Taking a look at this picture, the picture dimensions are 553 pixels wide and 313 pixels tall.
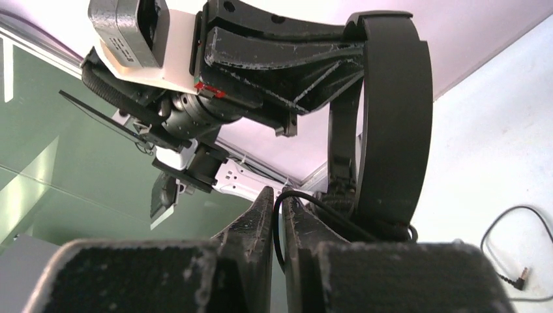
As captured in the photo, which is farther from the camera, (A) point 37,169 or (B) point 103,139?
(A) point 37,169

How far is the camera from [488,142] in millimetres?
457

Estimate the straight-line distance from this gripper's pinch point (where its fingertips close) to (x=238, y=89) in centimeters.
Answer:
7.5

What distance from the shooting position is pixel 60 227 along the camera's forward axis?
1.655 m

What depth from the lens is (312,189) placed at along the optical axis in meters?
0.867

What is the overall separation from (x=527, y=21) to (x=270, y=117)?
63.9cm

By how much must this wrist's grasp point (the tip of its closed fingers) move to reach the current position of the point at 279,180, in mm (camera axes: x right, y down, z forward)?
(3, 61, 776)

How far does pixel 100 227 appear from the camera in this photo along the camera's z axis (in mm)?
1653

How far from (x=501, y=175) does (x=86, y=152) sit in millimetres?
1529

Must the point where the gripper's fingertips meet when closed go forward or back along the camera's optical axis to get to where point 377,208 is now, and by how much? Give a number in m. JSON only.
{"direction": "back", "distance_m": 0.035}

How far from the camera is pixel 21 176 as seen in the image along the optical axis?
1.391m

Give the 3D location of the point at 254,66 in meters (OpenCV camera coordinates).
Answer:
(-0.015, -0.056, 0.172)

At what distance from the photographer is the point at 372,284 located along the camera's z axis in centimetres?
3.1

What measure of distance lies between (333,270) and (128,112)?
0.275 meters

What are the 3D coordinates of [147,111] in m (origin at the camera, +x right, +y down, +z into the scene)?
(-0.123, -0.042, 0.262)

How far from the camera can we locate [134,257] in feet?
0.110

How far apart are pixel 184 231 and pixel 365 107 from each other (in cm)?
180.3

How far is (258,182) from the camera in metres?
0.550

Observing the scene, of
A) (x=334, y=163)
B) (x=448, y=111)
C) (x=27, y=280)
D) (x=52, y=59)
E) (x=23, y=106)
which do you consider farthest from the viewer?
(x=27, y=280)

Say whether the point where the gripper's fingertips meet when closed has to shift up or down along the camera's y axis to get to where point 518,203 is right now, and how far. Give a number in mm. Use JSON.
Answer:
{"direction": "down", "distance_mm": 46}

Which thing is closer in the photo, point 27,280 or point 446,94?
point 446,94

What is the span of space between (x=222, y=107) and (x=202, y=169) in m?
0.377

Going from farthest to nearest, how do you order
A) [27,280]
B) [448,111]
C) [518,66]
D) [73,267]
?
1. [27,280]
2. [448,111]
3. [518,66]
4. [73,267]

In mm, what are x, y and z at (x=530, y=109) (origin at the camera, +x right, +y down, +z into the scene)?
(386, -73, 426)

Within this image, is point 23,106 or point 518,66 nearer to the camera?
point 518,66

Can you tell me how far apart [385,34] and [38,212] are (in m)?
2.045

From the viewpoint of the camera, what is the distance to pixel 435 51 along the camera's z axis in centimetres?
60.8
